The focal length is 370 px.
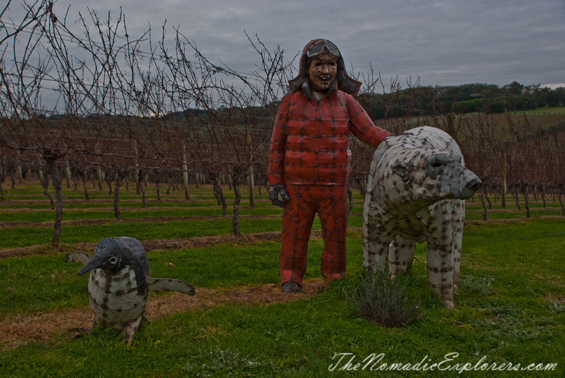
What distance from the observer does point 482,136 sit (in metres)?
16.5

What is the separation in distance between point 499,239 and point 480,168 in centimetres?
606

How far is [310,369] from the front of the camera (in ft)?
8.07

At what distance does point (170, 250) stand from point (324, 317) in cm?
480

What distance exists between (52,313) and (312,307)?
100 inches

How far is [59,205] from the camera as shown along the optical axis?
23.7 feet

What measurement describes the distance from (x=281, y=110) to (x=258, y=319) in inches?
87.0

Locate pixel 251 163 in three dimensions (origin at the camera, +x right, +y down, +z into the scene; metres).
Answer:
(-0.72, -0.59, 8.57)

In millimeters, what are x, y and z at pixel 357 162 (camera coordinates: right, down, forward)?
(2406, -836, 11914)

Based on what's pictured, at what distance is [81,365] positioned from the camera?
2.43 metres

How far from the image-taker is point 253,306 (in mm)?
3732

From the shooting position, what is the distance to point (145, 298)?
2.85 metres

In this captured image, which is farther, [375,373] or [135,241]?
[135,241]

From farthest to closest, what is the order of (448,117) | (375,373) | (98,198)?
1. (98,198)
2. (448,117)
3. (375,373)

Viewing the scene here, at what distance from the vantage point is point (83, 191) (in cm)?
2472

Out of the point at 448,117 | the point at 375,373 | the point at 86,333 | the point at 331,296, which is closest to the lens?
the point at 375,373

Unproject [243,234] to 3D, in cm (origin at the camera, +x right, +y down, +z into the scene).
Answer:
(-99, 117, 957)

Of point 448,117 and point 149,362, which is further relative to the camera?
point 448,117

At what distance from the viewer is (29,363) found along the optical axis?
2.47 m

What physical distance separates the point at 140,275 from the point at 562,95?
82653 mm

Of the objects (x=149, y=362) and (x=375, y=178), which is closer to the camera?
(x=149, y=362)

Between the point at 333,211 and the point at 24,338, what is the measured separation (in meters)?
2.98

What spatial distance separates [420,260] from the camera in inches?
263
